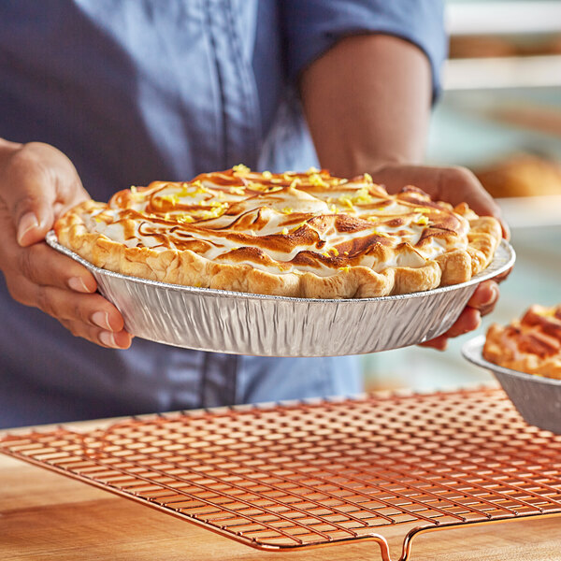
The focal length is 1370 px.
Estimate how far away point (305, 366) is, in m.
1.048
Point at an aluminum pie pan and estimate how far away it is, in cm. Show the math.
Pixel: (281, 313)
Edge pixels: (46, 238), (502, 272)
Size in the image = sqrt((502 - 46)^2 + (272 - 238)^2) = 457 px
Actual size ≈ 23.2 cm
Depth = focal length * actual size / size in the image = 1370 * 23.2 / 457 = 69.5 cm
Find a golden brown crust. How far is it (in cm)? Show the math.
Pixel: (283, 236)
Edge pixels: (55, 228), (496, 243)
Size in the image = sqrt((496 - 55)^2 + (243 - 228)^2) = 441 px
Actual size ≈ 23.6 cm
Depth = focal length * actual size / size in the image = 1370 * 23.6 / 441 = 73.3 cm
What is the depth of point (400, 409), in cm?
88.8
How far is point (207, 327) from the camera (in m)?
0.697
